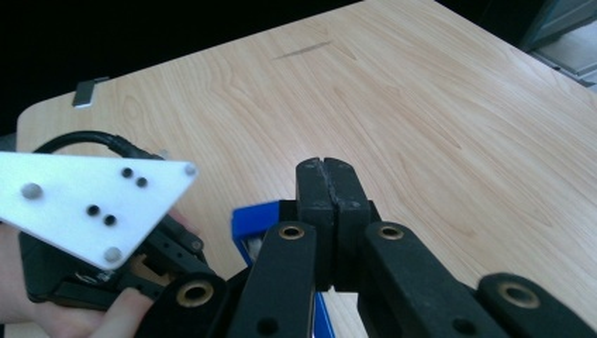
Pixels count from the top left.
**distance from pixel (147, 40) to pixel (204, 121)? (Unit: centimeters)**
33.8cm.

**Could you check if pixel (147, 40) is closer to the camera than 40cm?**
No.

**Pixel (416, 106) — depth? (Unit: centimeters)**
34.1cm.

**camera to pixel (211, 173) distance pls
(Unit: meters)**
0.298m.

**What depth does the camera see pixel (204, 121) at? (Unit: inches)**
13.4in.

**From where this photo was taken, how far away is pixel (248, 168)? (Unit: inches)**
11.8in.

